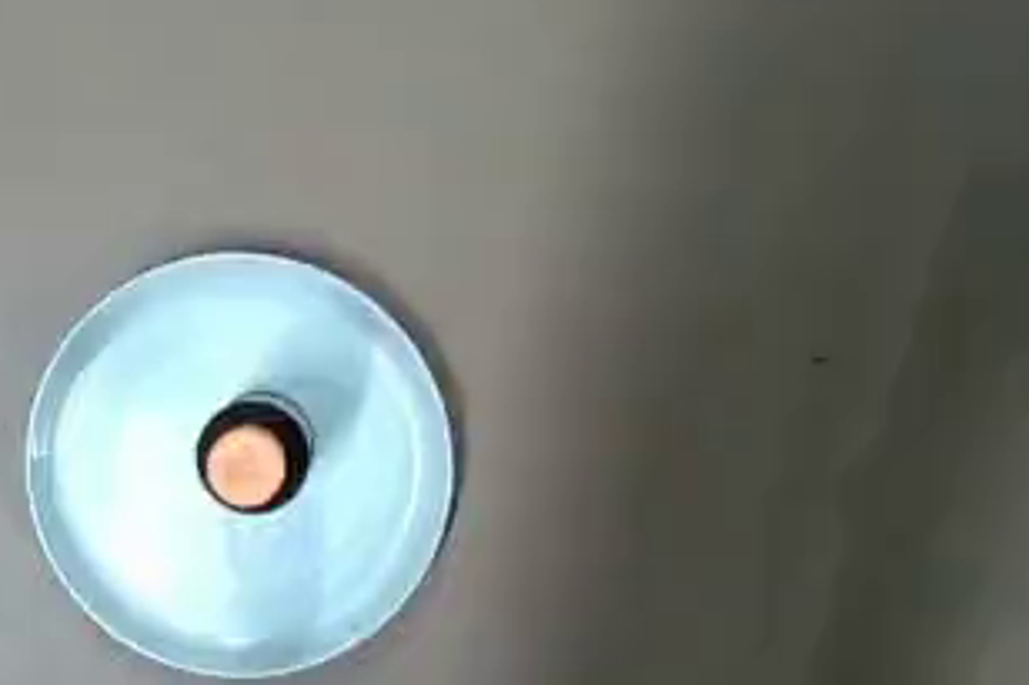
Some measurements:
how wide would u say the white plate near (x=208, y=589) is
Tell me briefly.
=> Maybe 18.6 cm.
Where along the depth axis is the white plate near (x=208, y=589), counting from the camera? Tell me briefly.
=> Somewhere near 58.4 cm.
